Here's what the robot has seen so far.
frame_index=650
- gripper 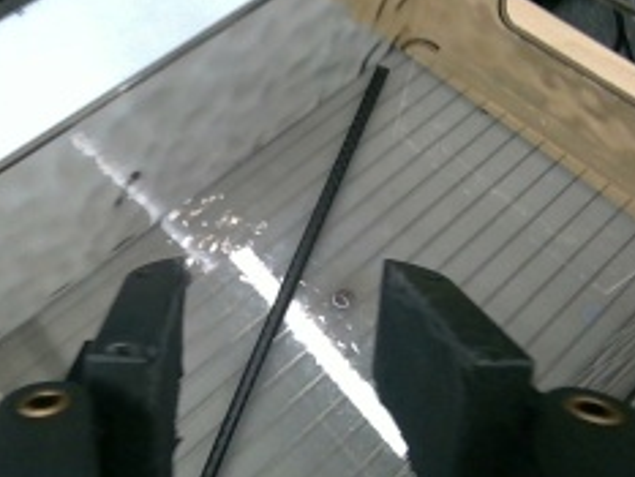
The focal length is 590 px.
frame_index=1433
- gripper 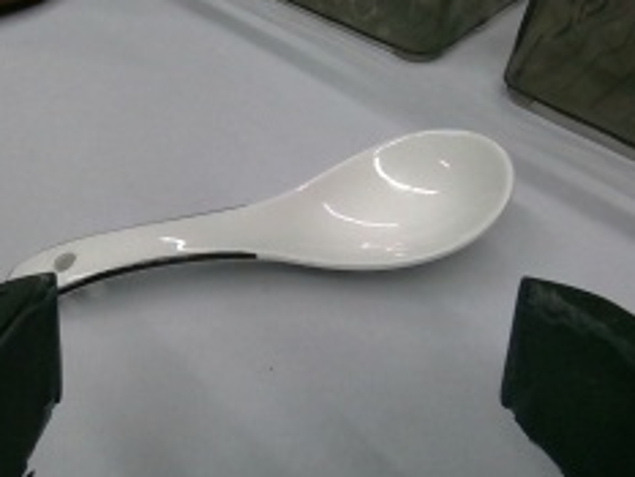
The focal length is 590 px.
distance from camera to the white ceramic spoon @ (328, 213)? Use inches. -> approximately 6.3 inches
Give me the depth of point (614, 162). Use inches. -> approximately 7.6 inches
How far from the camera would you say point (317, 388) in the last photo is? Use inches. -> approximately 5.4 inches
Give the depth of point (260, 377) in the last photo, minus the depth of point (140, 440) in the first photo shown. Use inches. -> 2.7 inches
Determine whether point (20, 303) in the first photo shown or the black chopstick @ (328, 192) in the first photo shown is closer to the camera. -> point (20, 303) in the first photo shown
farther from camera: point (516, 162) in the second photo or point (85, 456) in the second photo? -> point (516, 162) in the second photo
